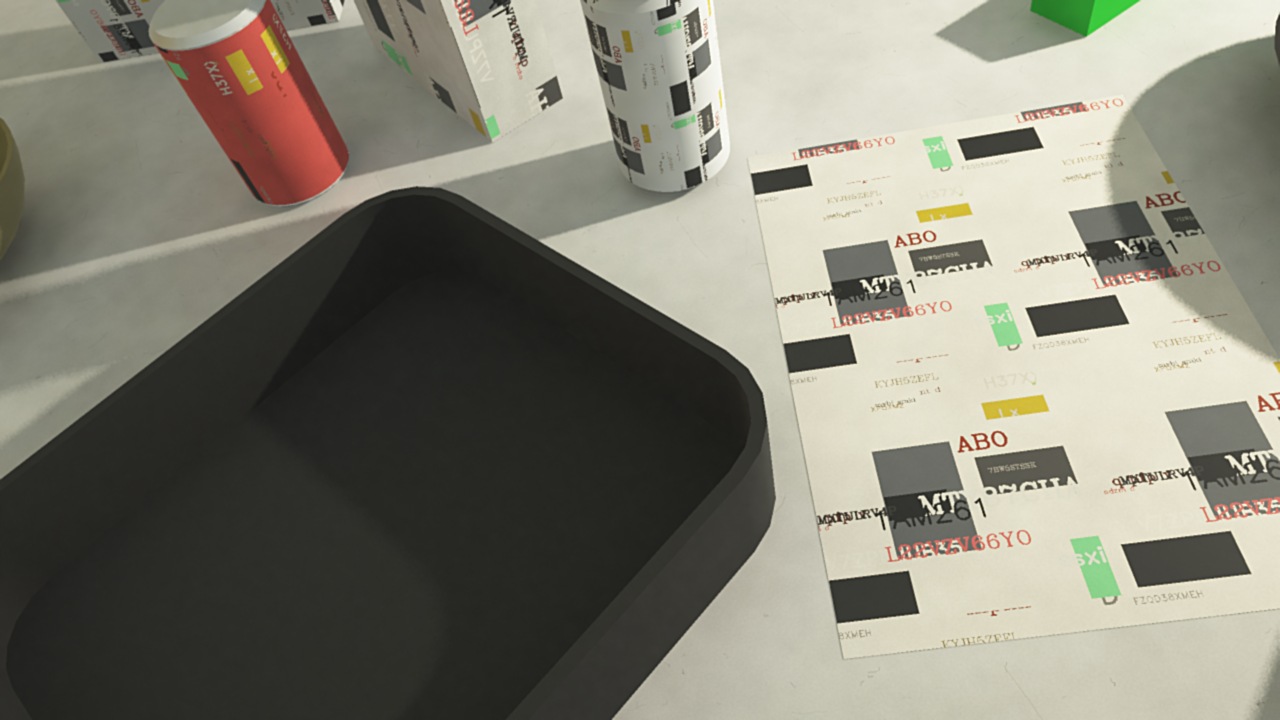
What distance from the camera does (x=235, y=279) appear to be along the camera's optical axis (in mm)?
566

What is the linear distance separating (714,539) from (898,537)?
86 mm

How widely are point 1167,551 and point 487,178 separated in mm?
409

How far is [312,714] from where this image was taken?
392 mm

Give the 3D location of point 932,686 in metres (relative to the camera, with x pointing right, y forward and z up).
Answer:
(0.110, 0.361, -0.123)

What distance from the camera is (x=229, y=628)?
0.422m

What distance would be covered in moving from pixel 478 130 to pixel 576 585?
326 mm

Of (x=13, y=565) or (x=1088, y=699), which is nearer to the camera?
(x=1088, y=699)

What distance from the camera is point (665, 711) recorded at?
1.220 feet

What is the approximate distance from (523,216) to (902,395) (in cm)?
24.3

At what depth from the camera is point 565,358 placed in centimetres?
48.3

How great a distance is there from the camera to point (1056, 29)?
0.579 m

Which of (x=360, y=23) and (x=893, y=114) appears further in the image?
(x=360, y=23)

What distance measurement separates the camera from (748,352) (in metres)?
0.470

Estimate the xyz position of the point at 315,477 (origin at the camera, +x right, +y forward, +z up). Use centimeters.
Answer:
(-15.7, 46.4, -5.7)

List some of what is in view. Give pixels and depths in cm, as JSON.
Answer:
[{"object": "can", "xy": [253, 95], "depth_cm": 53.3}]

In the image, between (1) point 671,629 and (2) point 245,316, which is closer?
(1) point 671,629

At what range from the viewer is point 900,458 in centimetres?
42.1
